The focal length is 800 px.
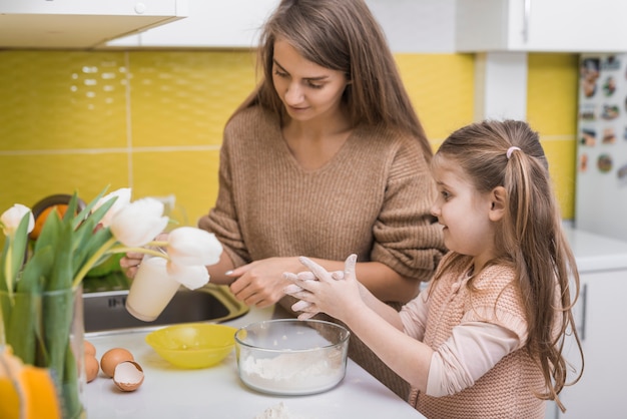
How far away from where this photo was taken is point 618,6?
2.40 meters

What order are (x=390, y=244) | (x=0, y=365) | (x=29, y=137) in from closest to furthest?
(x=0, y=365)
(x=390, y=244)
(x=29, y=137)

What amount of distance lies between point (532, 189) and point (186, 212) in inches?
51.4

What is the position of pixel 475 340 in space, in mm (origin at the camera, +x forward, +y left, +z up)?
(1266, -256, -207)

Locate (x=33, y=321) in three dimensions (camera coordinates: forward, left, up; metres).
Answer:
(0.91, 0.32, -0.13)

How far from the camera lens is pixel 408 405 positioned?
4.14 feet

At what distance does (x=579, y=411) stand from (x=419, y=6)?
1312 millimetres

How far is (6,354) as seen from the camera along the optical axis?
0.80m

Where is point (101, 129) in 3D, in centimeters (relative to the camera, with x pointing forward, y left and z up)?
(229, 61, 23)

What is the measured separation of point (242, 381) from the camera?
4.35 feet

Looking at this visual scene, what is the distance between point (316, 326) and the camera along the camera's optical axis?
1.44m

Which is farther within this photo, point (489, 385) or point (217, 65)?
point (217, 65)

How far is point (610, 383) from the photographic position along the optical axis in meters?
2.33

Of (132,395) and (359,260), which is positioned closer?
(132,395)

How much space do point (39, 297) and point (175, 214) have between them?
4.64ft

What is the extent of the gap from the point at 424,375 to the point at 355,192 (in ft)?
1.68

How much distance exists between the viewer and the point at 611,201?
263 cm

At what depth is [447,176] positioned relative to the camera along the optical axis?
1.38 meters

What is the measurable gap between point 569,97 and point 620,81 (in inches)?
8.3

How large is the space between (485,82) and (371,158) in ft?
3.36

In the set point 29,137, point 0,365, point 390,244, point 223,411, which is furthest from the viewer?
point 29,137

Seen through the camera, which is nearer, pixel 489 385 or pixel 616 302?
pixel 489 385

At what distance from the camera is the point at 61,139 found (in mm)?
2262
